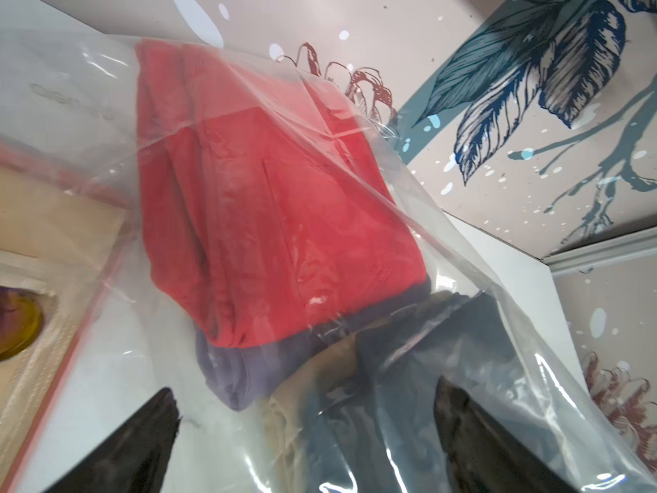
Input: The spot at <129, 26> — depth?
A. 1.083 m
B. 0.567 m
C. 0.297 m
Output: C
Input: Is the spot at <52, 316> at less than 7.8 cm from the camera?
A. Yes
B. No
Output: B
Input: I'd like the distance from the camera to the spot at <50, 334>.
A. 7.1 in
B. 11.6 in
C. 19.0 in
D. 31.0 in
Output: A
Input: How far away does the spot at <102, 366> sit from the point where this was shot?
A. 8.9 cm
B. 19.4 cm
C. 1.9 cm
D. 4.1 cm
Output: B
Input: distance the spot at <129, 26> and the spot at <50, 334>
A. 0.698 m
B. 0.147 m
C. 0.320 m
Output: C
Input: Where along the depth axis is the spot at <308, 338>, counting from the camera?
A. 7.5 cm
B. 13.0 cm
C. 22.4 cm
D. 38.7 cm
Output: C
